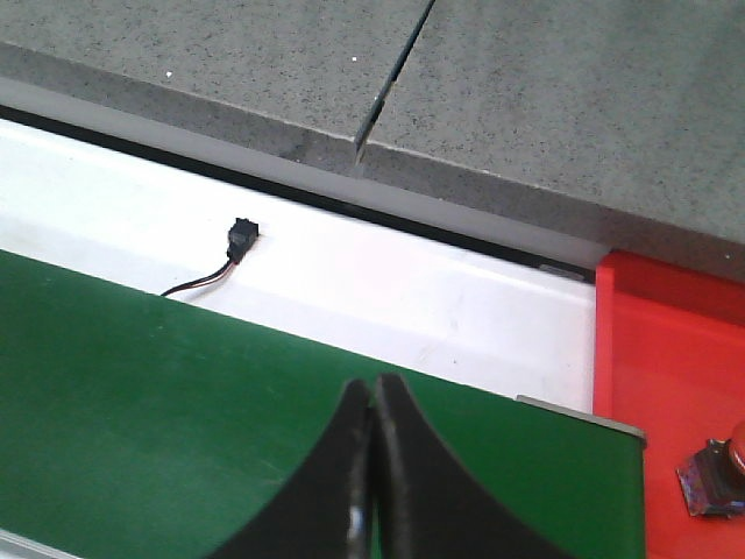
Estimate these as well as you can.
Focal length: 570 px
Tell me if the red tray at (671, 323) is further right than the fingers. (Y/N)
Y
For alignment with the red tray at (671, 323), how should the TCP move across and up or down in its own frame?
Right 0.248 meters / down 0.143 meters
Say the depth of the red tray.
0.484 meters
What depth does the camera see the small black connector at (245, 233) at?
0.488 meters
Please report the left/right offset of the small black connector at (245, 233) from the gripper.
Left 0.111 meters
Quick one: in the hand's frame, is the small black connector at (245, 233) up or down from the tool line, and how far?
Down 0.074 meters
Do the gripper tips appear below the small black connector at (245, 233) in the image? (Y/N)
Y
